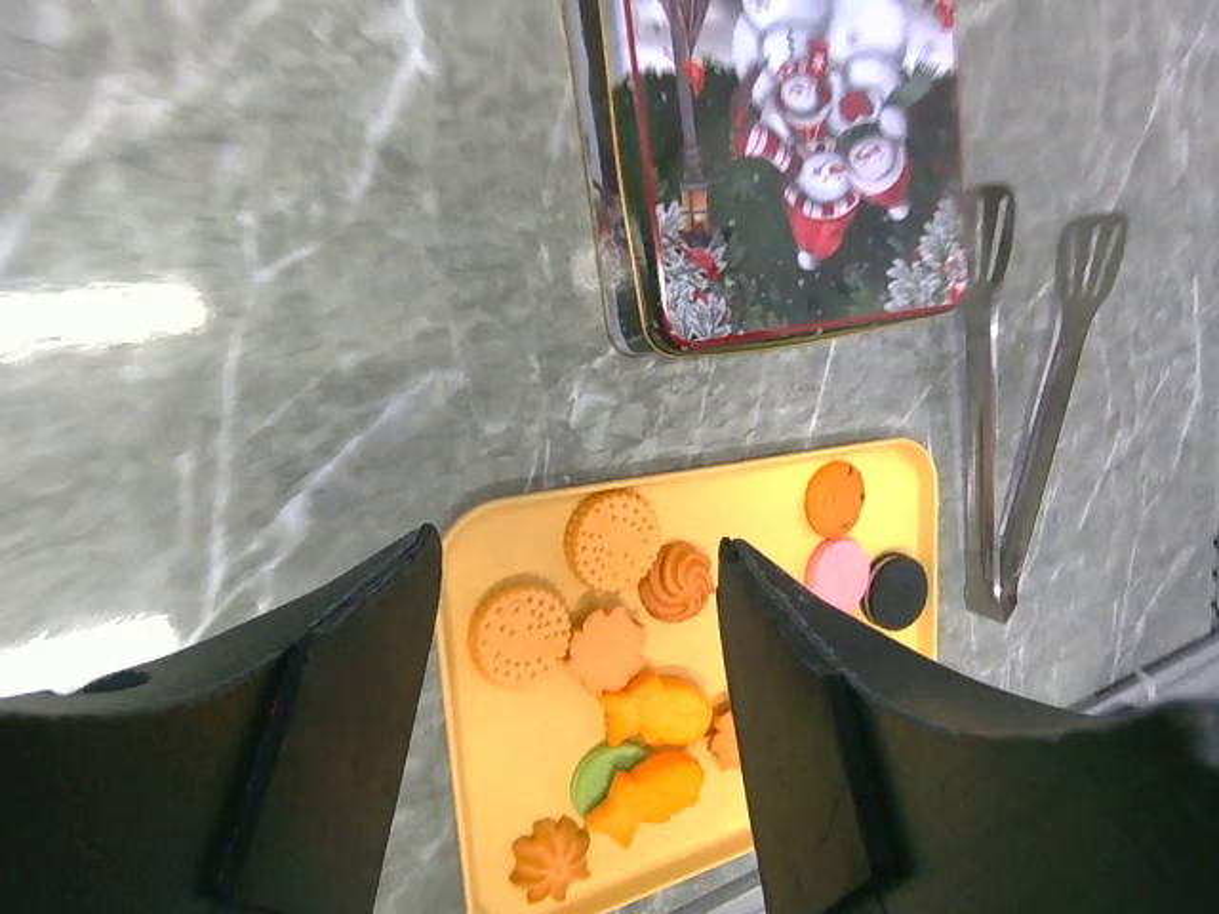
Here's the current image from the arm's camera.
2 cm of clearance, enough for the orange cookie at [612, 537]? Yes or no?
No.
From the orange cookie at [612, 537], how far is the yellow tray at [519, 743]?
Roughly 10.8 cm.
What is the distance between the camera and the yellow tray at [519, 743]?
Roughly 35.4 cm.
